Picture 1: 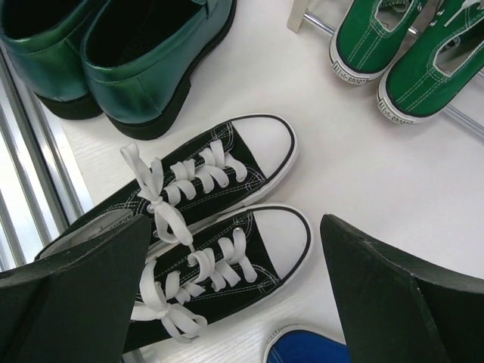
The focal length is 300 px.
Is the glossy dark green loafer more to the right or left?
left
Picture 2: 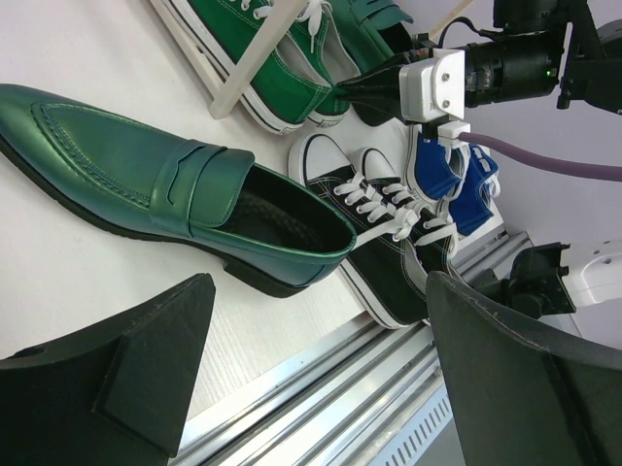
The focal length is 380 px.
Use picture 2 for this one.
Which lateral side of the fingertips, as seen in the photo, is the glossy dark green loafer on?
left
